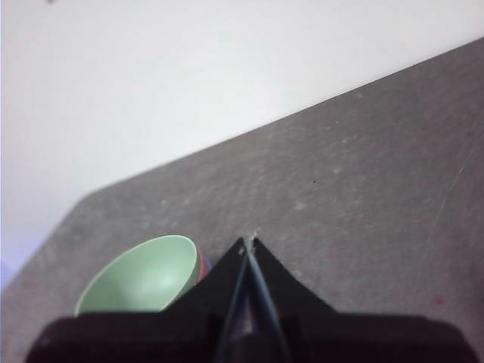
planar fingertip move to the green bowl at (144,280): left by 6 in, down by 9 in
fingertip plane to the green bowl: 11 in
